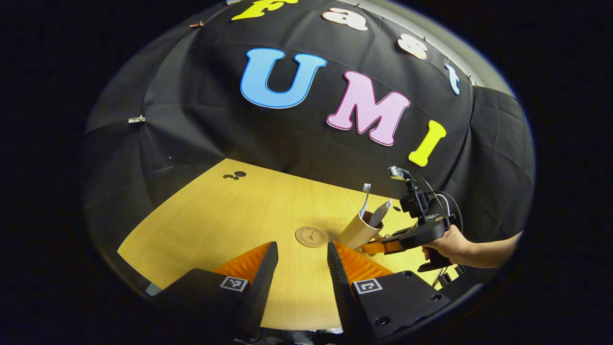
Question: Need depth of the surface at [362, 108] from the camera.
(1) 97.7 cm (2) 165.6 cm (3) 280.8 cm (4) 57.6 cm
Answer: 4

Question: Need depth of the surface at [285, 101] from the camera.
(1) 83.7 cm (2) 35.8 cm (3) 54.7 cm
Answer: 3

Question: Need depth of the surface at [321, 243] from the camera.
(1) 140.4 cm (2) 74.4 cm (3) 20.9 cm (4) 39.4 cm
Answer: 4

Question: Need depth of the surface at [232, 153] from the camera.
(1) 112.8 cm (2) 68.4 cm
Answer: 2

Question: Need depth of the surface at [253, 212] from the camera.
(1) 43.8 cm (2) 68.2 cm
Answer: 1

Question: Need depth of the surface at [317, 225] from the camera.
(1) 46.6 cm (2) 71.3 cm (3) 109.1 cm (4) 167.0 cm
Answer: 1

